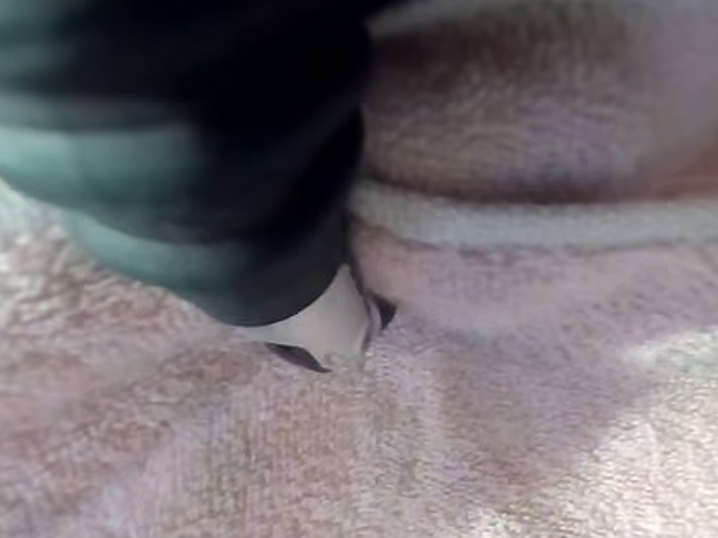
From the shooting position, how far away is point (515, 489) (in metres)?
0.108

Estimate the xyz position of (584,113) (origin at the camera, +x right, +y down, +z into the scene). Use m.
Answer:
(0.044, -0.030, 0.098)

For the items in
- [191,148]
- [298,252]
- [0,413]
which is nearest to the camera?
[191,148]

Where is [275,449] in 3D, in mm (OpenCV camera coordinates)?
(-18, 40, 109)

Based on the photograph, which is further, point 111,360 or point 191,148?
point 111,360

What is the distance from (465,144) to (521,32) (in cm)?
2.3

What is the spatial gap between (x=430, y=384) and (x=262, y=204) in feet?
0.209

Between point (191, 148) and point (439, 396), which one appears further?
point (439, 396)

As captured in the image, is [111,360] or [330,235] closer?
[330,235]

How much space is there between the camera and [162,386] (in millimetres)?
110

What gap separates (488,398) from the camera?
0.111m

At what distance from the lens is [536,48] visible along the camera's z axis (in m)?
0.094

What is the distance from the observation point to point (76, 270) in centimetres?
9.7

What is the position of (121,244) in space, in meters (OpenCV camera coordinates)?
(-0.031, -0.003, 0.068)

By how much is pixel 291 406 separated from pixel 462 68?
0.254 feet

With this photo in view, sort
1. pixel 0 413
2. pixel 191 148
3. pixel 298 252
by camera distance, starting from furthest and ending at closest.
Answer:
pixel 0 413
pixel 298 252
pixel 191 148

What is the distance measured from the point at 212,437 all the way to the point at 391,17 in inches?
3.54

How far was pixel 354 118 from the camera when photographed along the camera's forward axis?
74mm

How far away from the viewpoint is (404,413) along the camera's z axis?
0.361 ft

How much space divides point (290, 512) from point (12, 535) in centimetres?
5.7

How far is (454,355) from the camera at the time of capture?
11.0 cm

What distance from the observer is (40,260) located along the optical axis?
96 millimetres

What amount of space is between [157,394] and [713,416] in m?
0.128
